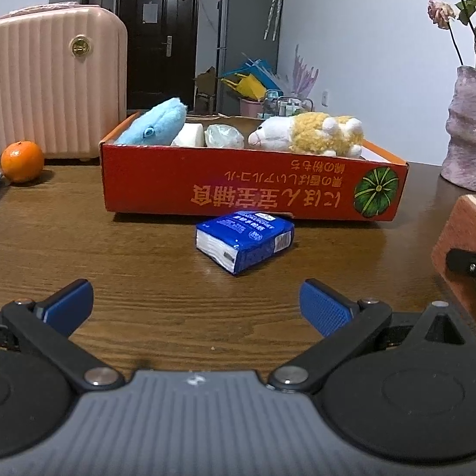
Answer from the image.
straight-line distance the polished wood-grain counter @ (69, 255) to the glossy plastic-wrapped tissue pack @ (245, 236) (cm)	15.3
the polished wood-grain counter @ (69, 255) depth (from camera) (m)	0.268
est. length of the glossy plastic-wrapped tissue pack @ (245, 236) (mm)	86
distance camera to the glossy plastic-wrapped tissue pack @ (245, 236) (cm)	26.1
